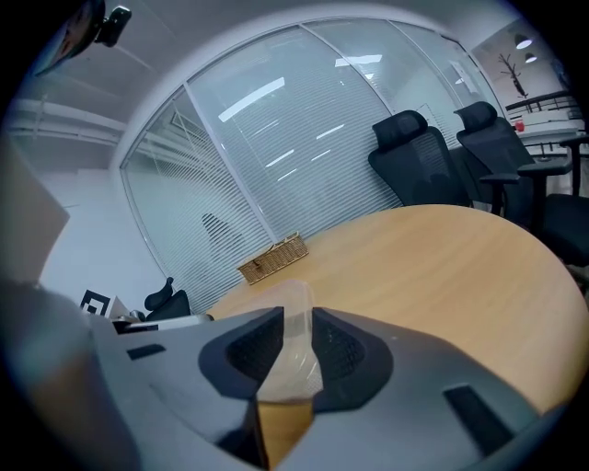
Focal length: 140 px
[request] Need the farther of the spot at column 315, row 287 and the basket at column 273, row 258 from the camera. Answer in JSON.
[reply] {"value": "basket at column 273, row 258"}
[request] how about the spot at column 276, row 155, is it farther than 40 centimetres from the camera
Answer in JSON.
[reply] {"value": true}
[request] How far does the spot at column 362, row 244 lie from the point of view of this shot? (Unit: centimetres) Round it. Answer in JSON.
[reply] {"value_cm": 40}
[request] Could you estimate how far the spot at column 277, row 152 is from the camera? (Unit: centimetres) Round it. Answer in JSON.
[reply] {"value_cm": 77}
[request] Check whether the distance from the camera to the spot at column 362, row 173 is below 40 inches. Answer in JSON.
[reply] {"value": true}
